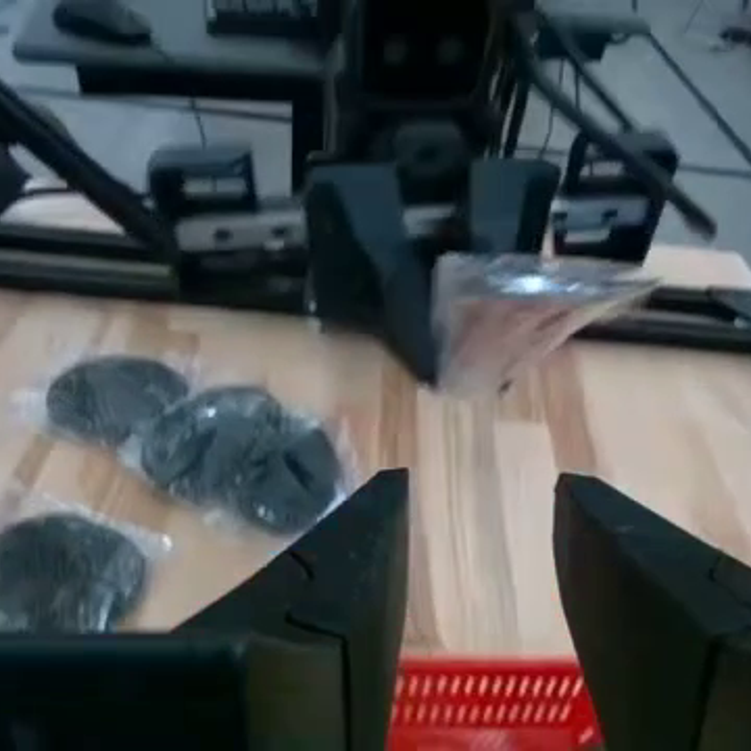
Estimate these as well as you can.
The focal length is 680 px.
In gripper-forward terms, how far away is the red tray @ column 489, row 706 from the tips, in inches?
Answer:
6.7in
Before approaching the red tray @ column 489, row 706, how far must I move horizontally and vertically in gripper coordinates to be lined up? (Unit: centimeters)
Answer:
right by 2.5cm, down by 22.4cm
